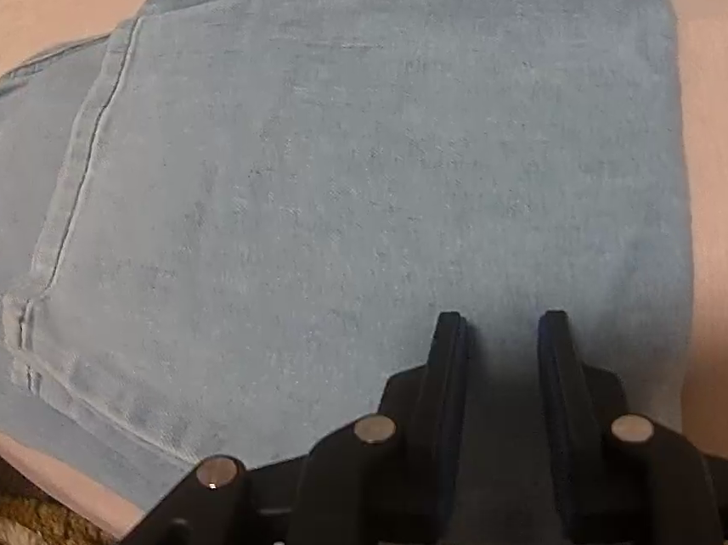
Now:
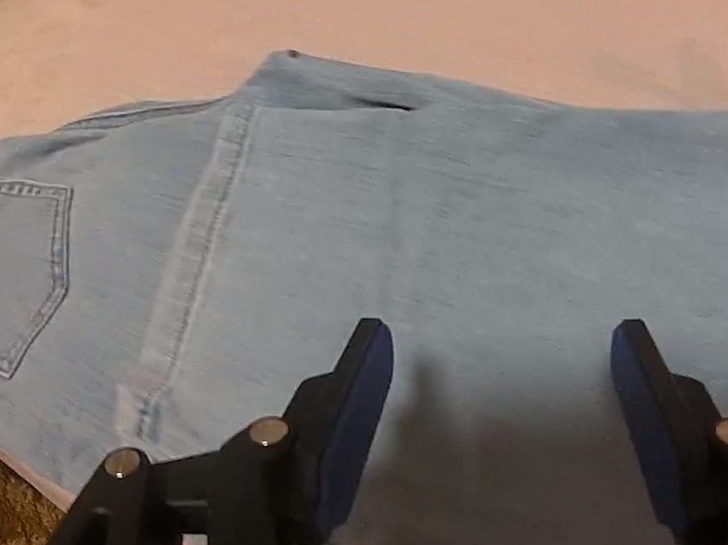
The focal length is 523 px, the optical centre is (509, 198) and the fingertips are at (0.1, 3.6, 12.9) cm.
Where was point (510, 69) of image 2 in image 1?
out of view
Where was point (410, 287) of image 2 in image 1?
[256, 162]
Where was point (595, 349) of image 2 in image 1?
[452, 216]
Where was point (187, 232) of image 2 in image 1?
[73, 142]
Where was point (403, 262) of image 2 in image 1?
[253, 138]
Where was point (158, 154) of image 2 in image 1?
[71, 85]
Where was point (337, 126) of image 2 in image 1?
[206, 17]
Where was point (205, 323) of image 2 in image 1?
[82, 229]
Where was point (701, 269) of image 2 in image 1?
[590, 115]
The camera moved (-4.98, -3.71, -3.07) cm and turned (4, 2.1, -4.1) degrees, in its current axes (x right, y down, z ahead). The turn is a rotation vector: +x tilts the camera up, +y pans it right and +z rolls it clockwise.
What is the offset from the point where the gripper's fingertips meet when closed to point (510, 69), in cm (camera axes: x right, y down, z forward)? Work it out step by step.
Same point in image 1: out of view, so can't triangulate
Estimated depth ≈ 23.9 cm
Right of the camera ≈ 0.0 cm
Down from the camera ≈ -6.1 cm
From the fingertips = (right, down, depth) - fingertips = (0.0, -6.1, 23.9) - (0.1, 3.6, 12.9) = (-0.1, -9.7, 11.0) cm
Between the fingers? no
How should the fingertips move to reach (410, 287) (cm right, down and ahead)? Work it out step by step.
Same point in image 1: (256, 162)
Lens distortion: too large to triangulate
Estimated depth ≈ 17.4 cm
Right of the camera = (x - centre x) × depth / focal length = (410 - 509) × 17.4 / 523 = -3.3 cm
Down from the camera = (y - centre y) × depth / focal length = (287 - 198) × 17.4 / 523 = 3.0 cm
From the fingertips = (right, down, depth) - fingertips = (-3.3, 3.0, 17.4) - (0.1, 3.6, 12.9) = (-3.4, -0.6, 4.5) cm
Between the fingers? no
